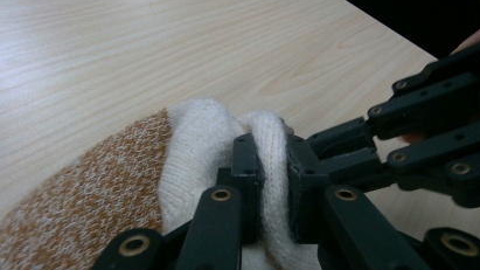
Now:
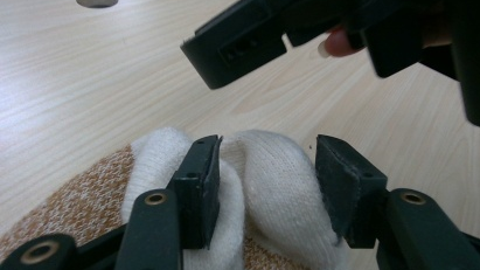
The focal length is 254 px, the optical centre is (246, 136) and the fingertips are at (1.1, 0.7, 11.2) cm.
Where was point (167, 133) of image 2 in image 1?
[209, 108]
